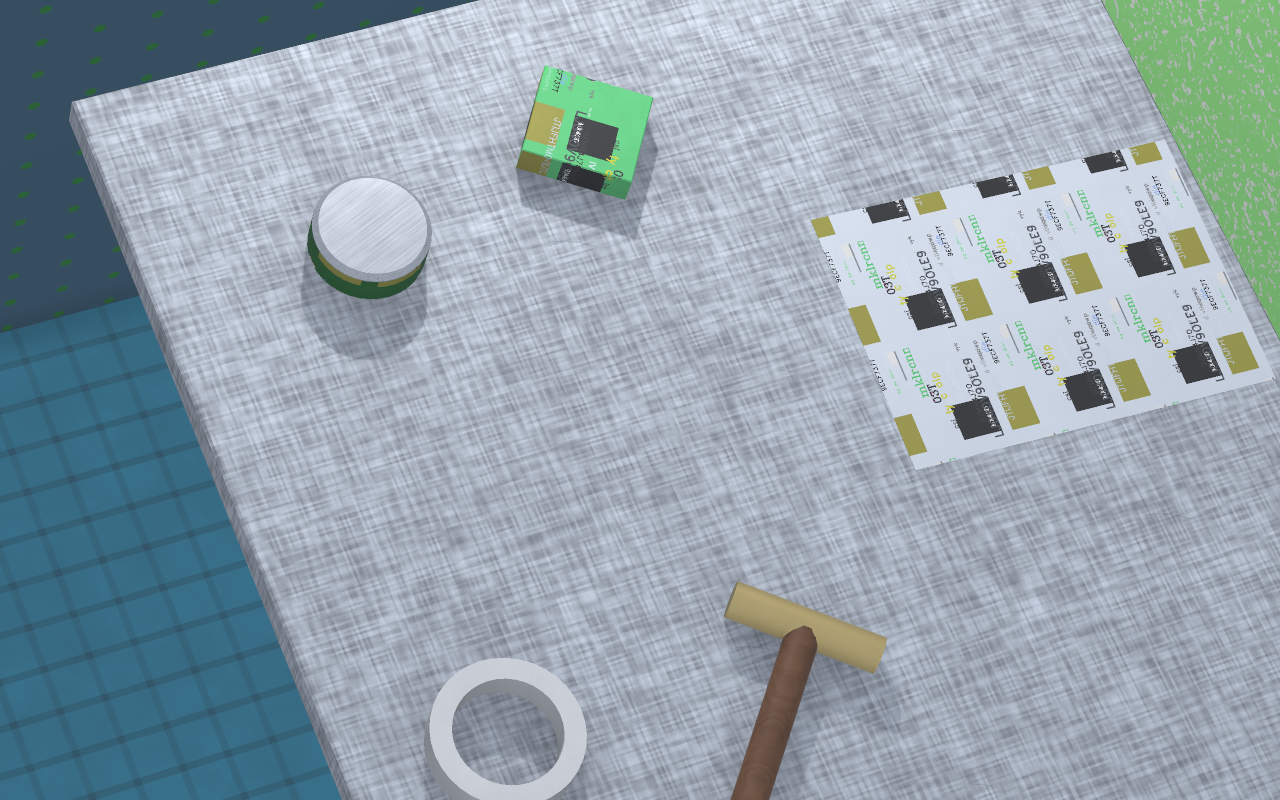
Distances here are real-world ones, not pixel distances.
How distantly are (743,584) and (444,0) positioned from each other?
937 mm

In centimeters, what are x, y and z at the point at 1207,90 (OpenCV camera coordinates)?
(44.4, -24.2, 295.0)

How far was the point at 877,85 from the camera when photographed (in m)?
2.831

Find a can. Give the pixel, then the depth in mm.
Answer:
(369,237), 2642 mm

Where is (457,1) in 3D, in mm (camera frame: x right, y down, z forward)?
(-163, -356, 3369)

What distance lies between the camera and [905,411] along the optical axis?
2707 mm

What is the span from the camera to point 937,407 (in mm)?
2714

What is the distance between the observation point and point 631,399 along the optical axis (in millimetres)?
2667

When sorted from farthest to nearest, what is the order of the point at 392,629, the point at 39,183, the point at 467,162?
1. the point at 39,183
2. the point at 467,162
3. the point at 392,629

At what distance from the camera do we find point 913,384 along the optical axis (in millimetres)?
2719

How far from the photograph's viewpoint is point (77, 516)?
3521 mm

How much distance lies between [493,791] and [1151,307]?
0.652m

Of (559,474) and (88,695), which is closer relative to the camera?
(559,474)

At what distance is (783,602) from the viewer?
2.590m

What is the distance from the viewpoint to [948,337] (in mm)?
2743

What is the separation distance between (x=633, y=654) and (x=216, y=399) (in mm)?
337

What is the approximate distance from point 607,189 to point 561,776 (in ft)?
1.526

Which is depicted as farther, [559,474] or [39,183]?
[39,183]
